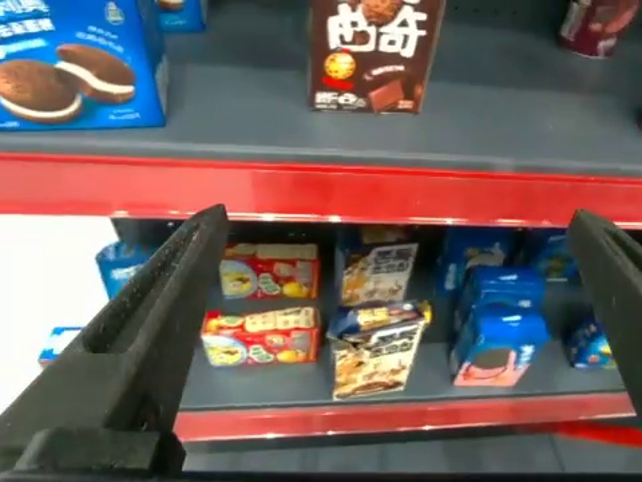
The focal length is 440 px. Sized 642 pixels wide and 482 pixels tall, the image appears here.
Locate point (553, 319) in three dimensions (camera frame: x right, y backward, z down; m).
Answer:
(0.392, -0.688, 0.132)

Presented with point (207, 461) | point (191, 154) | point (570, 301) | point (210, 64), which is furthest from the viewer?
point (207, 461)

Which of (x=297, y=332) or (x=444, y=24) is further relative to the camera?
(x=297, y=332)

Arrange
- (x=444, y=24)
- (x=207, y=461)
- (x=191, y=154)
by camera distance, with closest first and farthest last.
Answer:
(x=191, y=154) < (x=444, y=24) < (x=207, y=461)

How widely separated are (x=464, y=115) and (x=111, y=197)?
282 mm

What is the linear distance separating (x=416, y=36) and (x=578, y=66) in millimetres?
245

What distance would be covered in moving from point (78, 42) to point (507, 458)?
1.004 meters

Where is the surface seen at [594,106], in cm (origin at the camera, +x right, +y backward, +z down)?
(25.7, -38.0, -12.7)

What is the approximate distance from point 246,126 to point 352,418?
457 millimetres

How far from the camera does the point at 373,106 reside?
35.3cm

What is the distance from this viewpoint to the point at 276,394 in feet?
2.010

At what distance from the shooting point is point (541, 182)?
315 millimetres

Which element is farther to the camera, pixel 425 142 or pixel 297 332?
pixel 297 332

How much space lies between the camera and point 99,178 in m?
0.308

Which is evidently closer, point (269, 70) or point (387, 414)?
point (269, 70)

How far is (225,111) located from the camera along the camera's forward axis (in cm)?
34.2

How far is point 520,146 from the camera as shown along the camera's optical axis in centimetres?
32.8

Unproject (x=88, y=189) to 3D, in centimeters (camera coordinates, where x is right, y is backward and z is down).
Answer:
(-15.8, -31.2, -3.5)

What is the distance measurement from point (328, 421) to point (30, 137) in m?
0.497

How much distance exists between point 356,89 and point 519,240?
1.687ft

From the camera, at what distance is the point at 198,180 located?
1.024ft

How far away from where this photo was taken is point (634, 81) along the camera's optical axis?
42.3cm

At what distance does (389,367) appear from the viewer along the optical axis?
0.574 m
